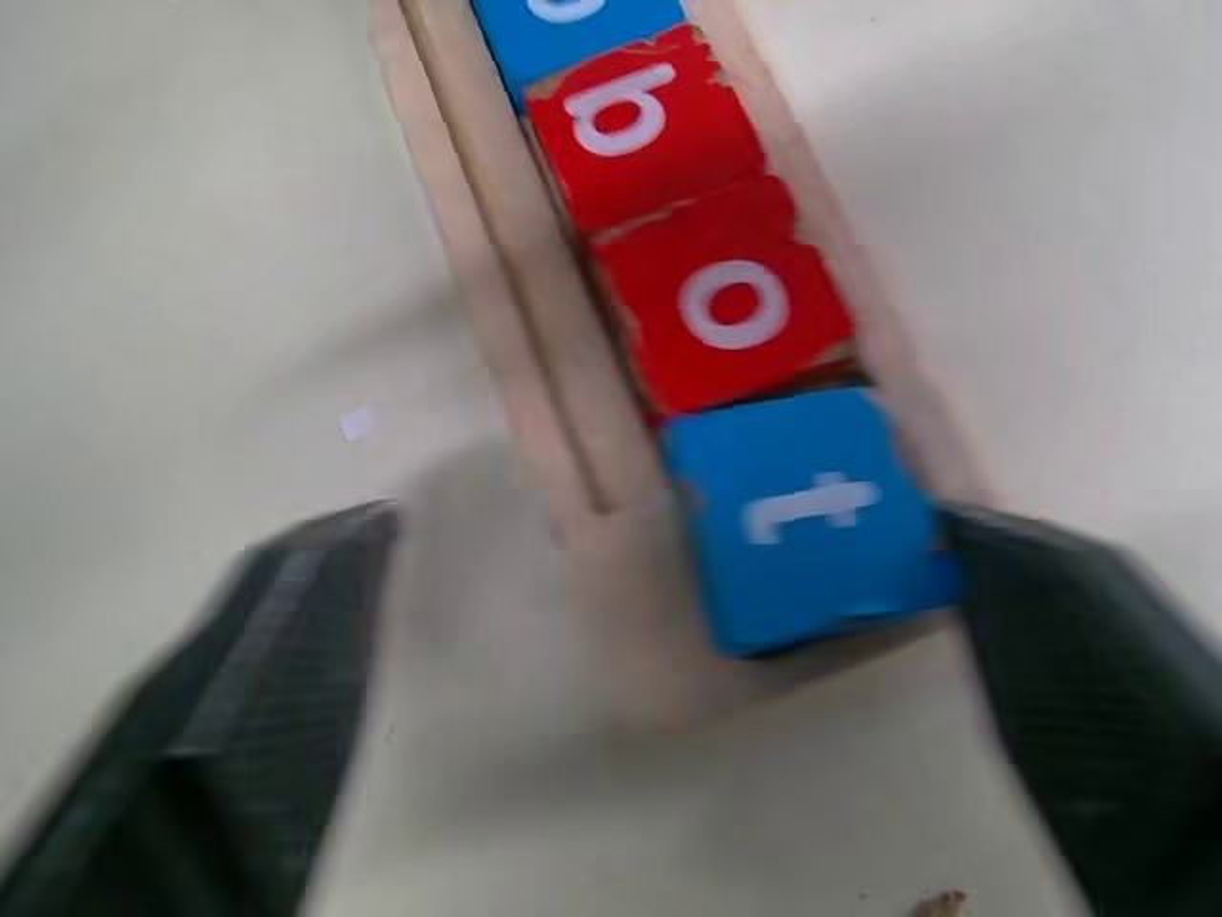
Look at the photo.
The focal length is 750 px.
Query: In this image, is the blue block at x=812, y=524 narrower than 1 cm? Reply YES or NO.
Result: NO.
